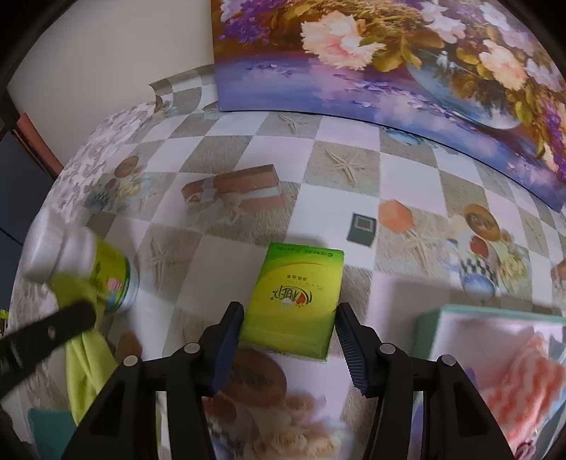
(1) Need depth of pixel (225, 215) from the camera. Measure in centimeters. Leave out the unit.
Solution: 17.6
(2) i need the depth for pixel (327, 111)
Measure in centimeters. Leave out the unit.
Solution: 21.8
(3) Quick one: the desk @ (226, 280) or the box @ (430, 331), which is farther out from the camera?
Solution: desk
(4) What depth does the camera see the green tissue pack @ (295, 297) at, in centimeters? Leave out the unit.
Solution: 11.1
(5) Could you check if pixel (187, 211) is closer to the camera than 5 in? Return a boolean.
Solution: False
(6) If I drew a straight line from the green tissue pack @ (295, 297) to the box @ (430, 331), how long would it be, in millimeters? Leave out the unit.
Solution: 83
